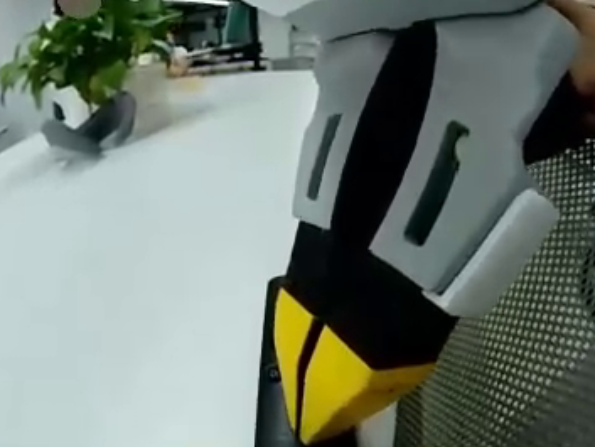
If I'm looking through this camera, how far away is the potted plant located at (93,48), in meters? 0.485 m
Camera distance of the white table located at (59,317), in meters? 0.188 m
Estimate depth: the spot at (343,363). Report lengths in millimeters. 86 mm
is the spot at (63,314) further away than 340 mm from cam no
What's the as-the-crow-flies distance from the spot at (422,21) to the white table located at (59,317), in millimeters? 241 mm
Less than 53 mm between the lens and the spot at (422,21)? no
